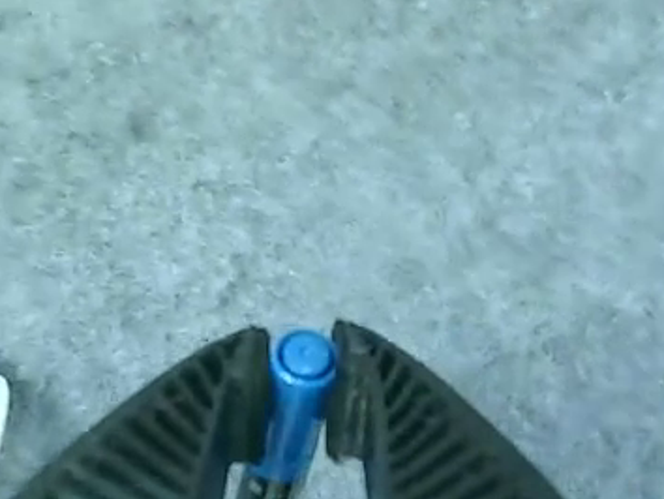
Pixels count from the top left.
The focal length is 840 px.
For the log: distance between the blue pen @ (293, 398) and point (629, 66)?
1) 1.3 centimetres
2) 12.2 centimetres
3) 5.7 centimetres
4) 2.7 centimetres
2

What's the 3D distance point (59, 481) to point (447, 244)?
1) 13.6 centimetres
2) 43.2 centimetres
3) 77.2 centimetres
4) 24.2 centimetres
1

Let me know the depth of the blue pen @ (293, 398).
1) 12.2 centimetres
2) 21.0 centimetres
3) 36.2 centimetres
4) 7.1 centimetres
1

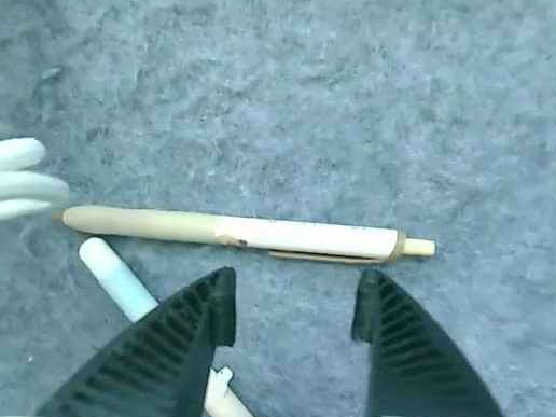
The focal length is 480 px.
For the log: distance between the white pen @ (129, 295) and the beige pen @ (238, 236)?
1) 2.8 centimetres
2) 9.2 centimetres
3) 5.1 centimetres
4) 16.7 centimetres
3

What's the 3D distance point (97, 325) to point (24, 194)?
1) 5.7 centimetres
2) 9.9 centimetres
3) 17.1 centimetres
2

Let me know the depth of the beige pen @ (238, 236).
1) 66.1 centimetres
2) 17.8 centimetres
3) 127.4 centimetres
4) 34.3 centimetres
2

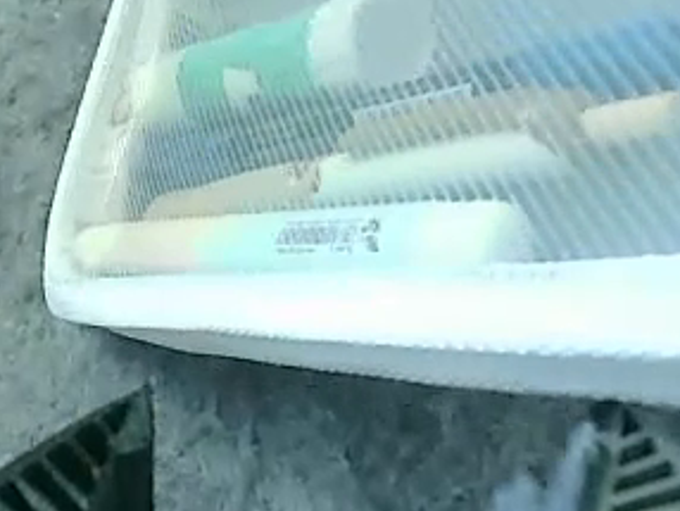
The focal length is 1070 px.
For the log: distance between point (160, 360) and point (8, 184)?
1) 2.2 centimetres
2) 4.0 centimetres
3) 7.3 centimetres
4) 1.2 centimetres
3

What's the 3D distance point (72, 409) to point (350, 412)?
1) 4.8 centimetres
2) 7.1 centimetres
2

Let me know the depth of point (160, 360).
1) 25.5 centimetres
2) 51.2 centimetres
1

